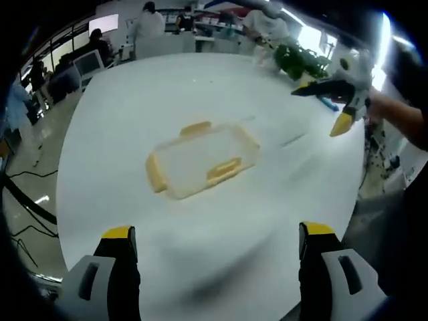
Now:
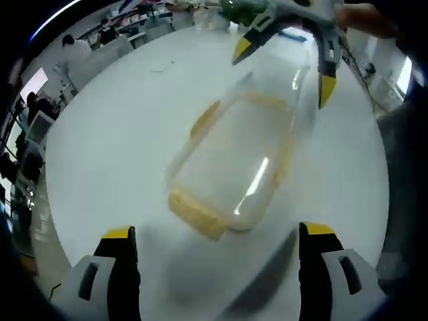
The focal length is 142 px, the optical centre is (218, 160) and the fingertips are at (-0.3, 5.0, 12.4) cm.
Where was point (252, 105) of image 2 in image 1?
[233, 137]
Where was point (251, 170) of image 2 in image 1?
[200, 169]
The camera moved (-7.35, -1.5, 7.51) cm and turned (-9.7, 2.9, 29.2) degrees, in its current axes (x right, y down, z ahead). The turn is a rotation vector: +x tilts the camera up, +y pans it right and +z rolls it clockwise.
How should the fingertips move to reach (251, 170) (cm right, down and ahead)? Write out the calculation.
Same point in image 1: (200, 169)
Lens distortion: small
Without the rotation = (200, 169) rotated by (9.7, -2.9, -29.2) degrees = (194, 155)
Parallax in x = 194 - 251 = -57 px
Pixels from centre = 194 - 218 = -24 px
Depth = (focal length * move right - pixels from centre * move ahead) / parallax = (142 * (-7.35) - (-24) * 7.51) / (-57) = (-1043.7 - (-180.24)) / (-57) = -863.46 / (-57) = 15.1 cm
Right of the camera ~ 3.7 cm
Down from the camera ~ 1.0 cm
Offset = (right, down, depth) - fingertips = (3.7, 1.0, 15.1) - (-0.3, 5.0, 12.4) = (4.0, -4.0, 2.7) cm
Between the fingers? no
